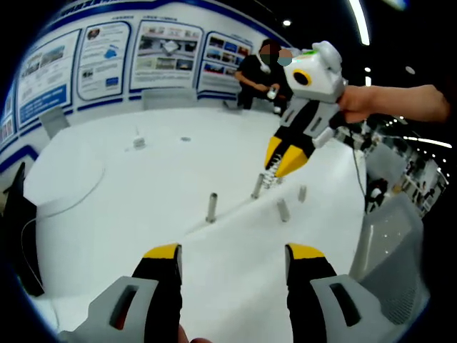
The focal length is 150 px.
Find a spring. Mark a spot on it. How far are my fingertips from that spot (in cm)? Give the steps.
Where the fingertips would meet: at (235, 246), depth ~ 11.6 cm
Spring: at (272, 171), depth ~ 20.1 cm
Forward = object depth - fingertip depth = 20.1 - 11.6 = 8.5 cm
Right of the fingertips ~ 5.3 cm
Down from the fingertips ~ -6.4 cm
Distance = sqrt(forward**2 + right**2 + down**2) = sqrt(8.5**2 + 5.3**2 + (-6.4)**2) = 11.9 cm
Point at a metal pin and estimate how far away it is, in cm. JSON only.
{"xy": [284, 214], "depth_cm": 28.8}
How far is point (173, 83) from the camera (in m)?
1.76
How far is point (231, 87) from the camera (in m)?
2.38
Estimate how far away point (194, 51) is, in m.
1.60
